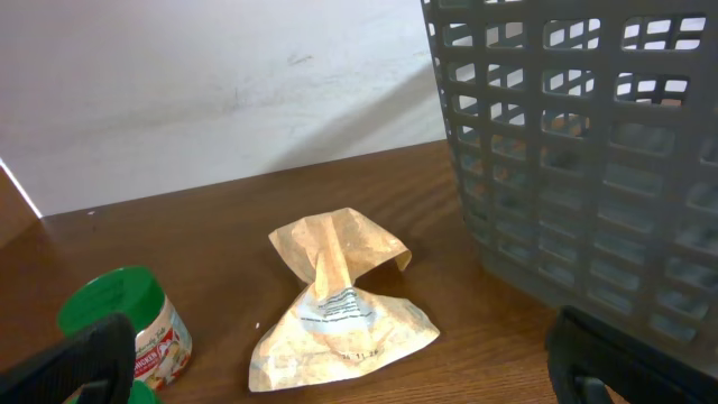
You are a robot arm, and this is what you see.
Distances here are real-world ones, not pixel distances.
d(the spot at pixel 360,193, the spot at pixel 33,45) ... 20 inches
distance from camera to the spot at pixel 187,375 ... 12 inches
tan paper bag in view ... yes
